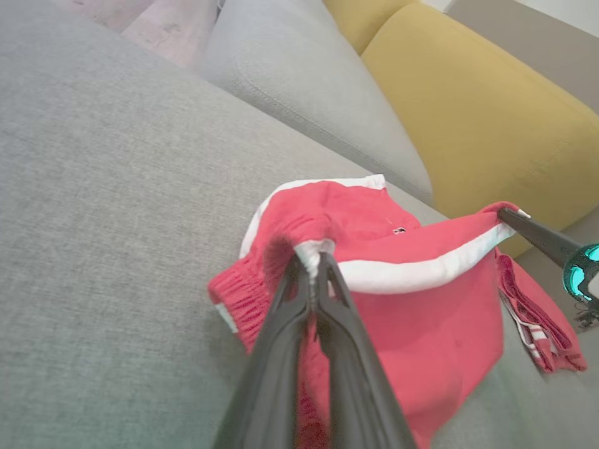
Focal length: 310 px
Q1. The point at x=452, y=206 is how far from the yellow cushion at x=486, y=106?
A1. ~275 mm.

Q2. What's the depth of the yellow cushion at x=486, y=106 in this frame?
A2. ~763 mm.

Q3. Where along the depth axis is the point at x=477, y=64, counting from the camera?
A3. ~850 mm.

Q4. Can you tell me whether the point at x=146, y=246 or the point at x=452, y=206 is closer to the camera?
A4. The point at x=146, y=246.

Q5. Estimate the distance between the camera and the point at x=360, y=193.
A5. ~308 mm.

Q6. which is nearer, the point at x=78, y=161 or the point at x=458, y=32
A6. The point at x=78, y=161.

